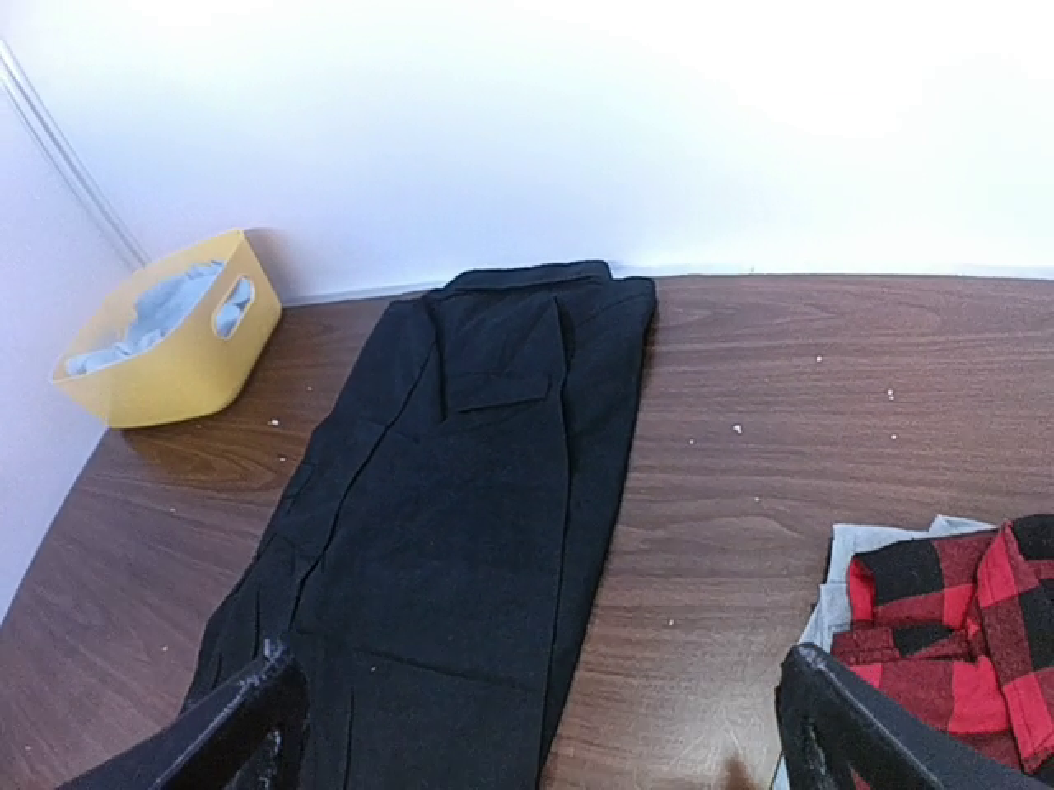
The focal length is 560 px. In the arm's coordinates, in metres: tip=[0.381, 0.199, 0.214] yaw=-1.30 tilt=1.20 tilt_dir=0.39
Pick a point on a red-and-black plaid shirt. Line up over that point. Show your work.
Red-and-black plaid shirt: pixel (964, 634)
Going straight down, the gripper lands at: (662, 769)
Offset right in the picture: about 0.152 m
Offset up in the picture: about 0.023 m
Picture right, in the arm's axes = (cos(yaw), sin(yaw)) = (cos(-1.30), sin(-1.30)) = (0.267, -0.964)
Picture up, in the arm's axes = (-sin(yaw), cos(yaw)) = (0.964, 0.267)
Move = offset right * picture right + offset up * picture up = 0.152 * (0.267, -0.964) + 0.023 * (0.964, 0.267) = (0.063, -0.140) m
New position = tip + move = (0.381, 0.199) + (0.063, -0.140) = (0.444, 0.059) m
Length of the move = sqrt(0.063^2 + (-0.140)^2) = 0.154 m
Lined up already (within 0.02 m)? 0.154 >= 0.02, so no
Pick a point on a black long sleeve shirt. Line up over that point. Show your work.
Black long sleeve shirt: pixel (455, 494)
Going straight down, the gripper lands at: (662, 769)
Offset right in the picture: about -0.115 m
Offset up in the picture: about 0.181 m
Picture right, in the arm's axes = (cos(yaw), sin(yaw)) = (cos(-1.30), sin(-1.30)) = (0.267, -0.964)
Picture up, in the arm's axes = (-sin(yaw), cos(yaw)) = (0.964, 0.267)
Move = offset right * picture right + offset up * picture up = -0.115 * (0.267, -0.964) + 0.181 * (0.964, 0.267) = (0.144, 0.159) m
New position = tip + move = (0.381, 0.199) + (0.144, 0.159) = (0.525, 0.358) m
Length of the move = sqrt(0.144^2 + 0.159^2) = 0.215 m
Lined up already (within 0.02 m)? 0.215 >= 0.02, so no
